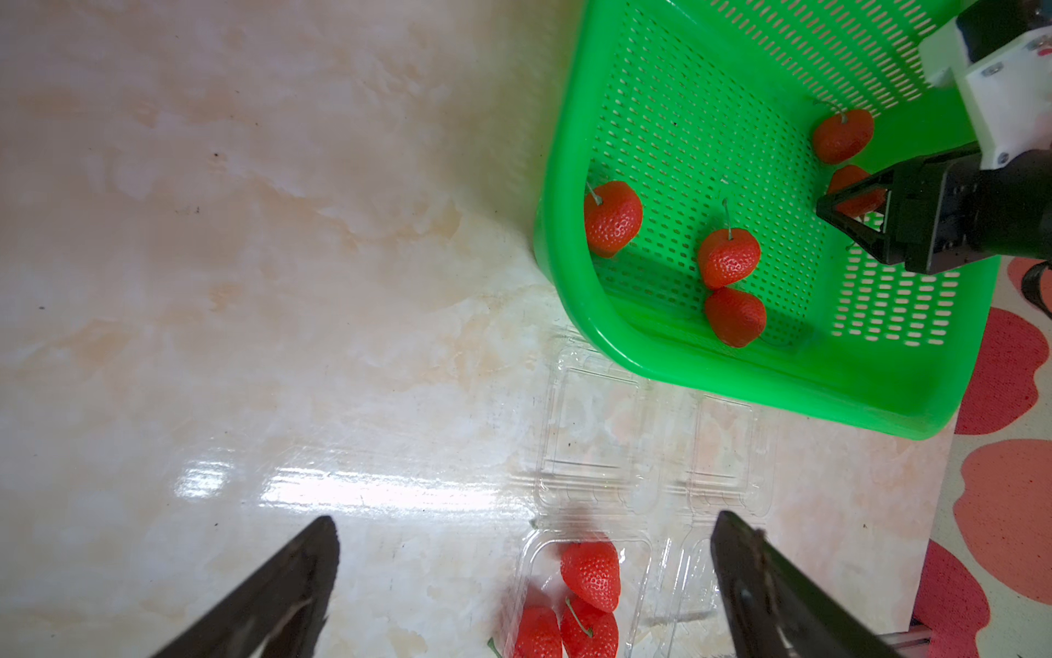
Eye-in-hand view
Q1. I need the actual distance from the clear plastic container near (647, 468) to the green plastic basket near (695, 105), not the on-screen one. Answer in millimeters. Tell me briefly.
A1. 256 mm

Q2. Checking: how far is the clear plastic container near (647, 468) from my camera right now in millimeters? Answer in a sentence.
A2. Its depth is about 287 mm.

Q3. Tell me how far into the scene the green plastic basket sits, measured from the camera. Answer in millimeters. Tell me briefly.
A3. 267 mm.

